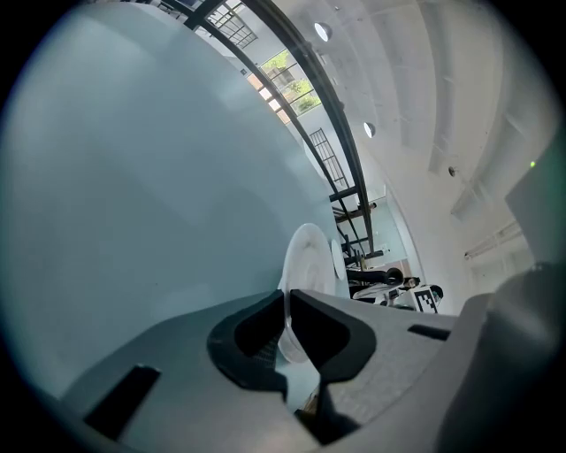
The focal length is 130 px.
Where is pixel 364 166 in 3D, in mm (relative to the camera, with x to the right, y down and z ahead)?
(3074, -2238, 4495)

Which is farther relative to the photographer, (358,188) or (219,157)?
(358,188)

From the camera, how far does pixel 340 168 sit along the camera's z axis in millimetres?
5043

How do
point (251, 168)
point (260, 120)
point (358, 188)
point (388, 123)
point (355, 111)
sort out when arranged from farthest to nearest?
point (355, 111) → point (388, 123) → point (358, 188) → point (260, 120) → point (251, 168)

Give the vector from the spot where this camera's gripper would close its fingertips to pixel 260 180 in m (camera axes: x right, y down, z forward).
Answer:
(-0.050, -0.128, 0.110)

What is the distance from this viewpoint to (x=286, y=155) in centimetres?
36.9

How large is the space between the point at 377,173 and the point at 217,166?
17.965 ft

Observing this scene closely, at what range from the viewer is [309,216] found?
37.0cm

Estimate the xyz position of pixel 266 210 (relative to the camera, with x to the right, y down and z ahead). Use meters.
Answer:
(-0.029, -0.023, 0.210)

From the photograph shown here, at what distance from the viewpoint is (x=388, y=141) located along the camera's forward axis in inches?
158.79

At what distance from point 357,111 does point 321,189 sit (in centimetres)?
740.2

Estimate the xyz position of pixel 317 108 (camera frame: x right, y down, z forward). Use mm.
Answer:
(1810, -6423, 5906)

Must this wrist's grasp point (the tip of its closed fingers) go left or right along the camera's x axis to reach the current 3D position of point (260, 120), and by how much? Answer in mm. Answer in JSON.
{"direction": "left", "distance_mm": 72}

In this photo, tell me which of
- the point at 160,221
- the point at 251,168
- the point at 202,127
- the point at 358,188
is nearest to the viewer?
the point at 160,221

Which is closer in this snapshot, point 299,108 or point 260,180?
point 260,180

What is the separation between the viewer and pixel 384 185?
398.2 centimetres

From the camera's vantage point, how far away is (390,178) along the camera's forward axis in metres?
3.711

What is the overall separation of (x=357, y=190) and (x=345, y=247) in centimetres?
61.8

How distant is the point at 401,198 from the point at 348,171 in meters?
2.348

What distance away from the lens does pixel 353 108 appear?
15.902ft

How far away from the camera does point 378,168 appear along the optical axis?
4107 mm

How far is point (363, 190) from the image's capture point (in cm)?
101.2

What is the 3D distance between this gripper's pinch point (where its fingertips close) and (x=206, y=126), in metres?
0.224

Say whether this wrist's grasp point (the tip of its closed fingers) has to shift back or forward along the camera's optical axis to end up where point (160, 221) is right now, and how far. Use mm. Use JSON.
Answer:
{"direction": "back", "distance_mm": 30}

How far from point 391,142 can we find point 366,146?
1.040 meters

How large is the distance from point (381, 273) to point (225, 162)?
1473mm
